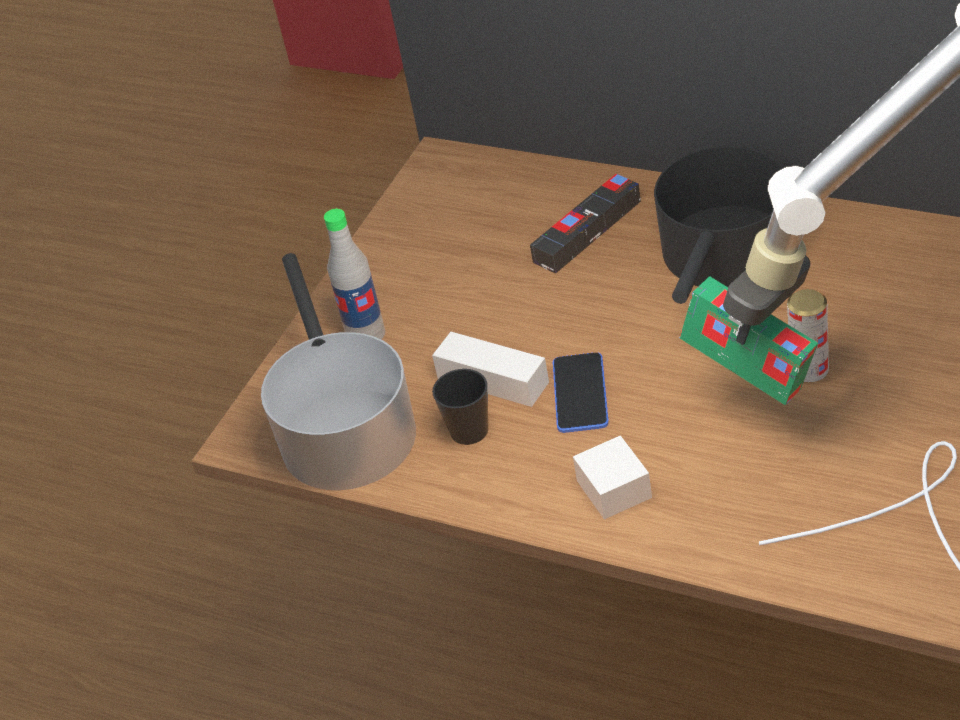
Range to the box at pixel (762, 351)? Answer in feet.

7.5 ft

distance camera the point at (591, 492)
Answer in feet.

7.7 ft

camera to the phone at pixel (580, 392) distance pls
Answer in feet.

8.3 ft

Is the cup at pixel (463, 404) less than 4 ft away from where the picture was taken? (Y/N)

N

